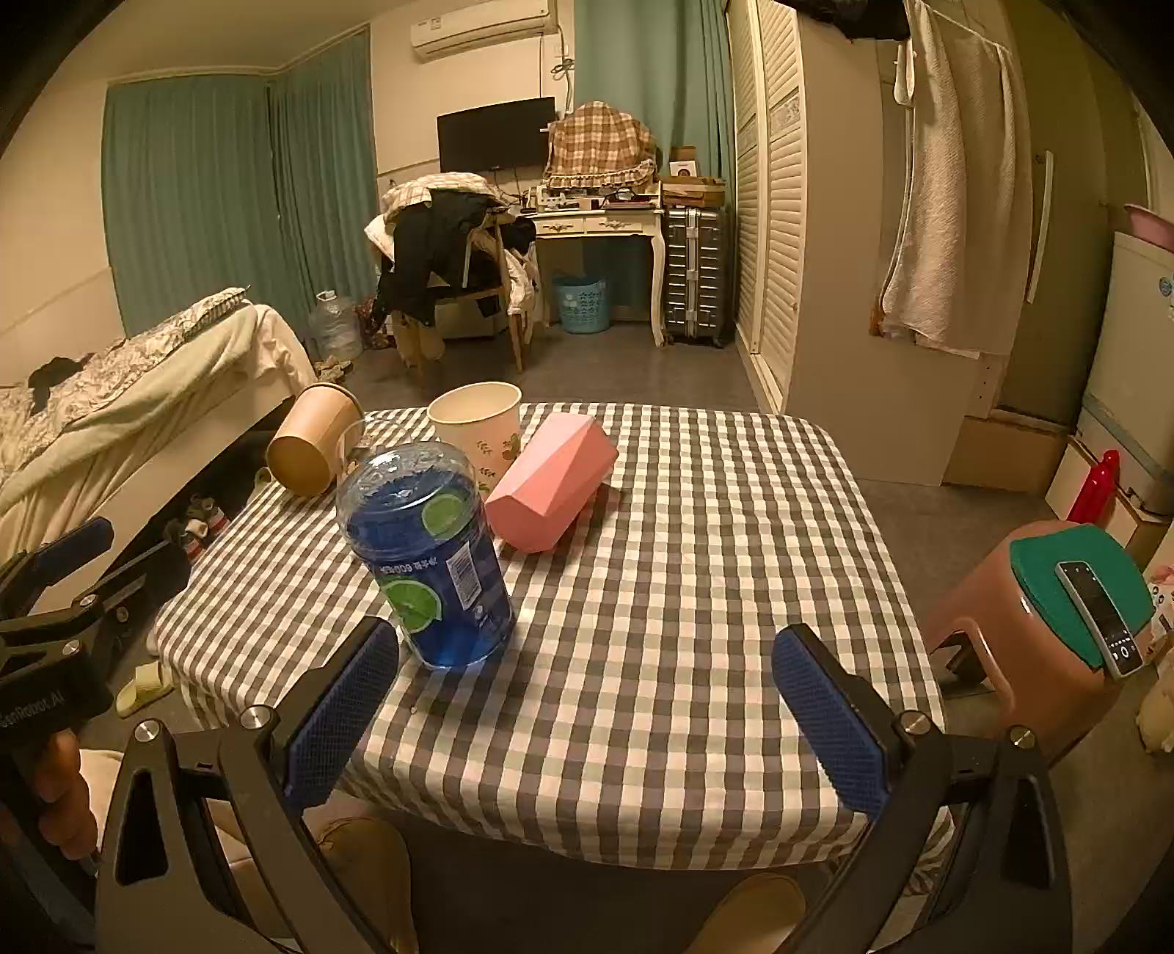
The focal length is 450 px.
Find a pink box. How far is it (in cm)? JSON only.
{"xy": [551, 481], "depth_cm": 29.2}
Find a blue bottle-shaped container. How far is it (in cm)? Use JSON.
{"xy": [430, 558], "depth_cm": 19.1}
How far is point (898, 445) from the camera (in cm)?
109.8
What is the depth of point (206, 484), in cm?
136.1
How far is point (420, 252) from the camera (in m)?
1.352
